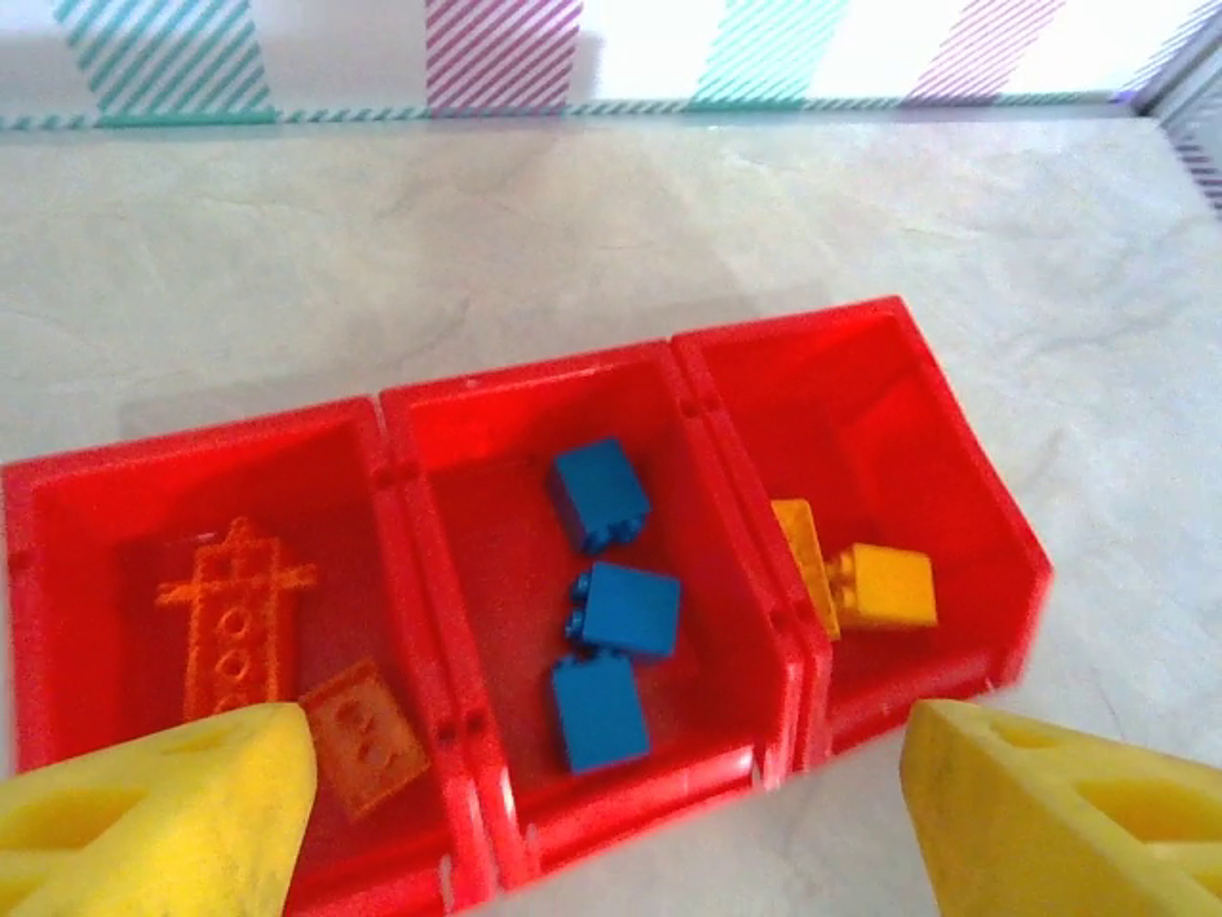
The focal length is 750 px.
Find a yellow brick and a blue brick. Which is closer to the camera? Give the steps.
Yellow brick: at (881, 583), depth ≈ 33.6 cm
Blue brick: at (596, 688), depth ≈ 29.2 cm
Comparison: 29.2 < 33.6
Answer: blue brick
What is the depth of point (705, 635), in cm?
31.8
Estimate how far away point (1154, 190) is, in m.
0.560
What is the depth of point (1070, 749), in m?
0.075
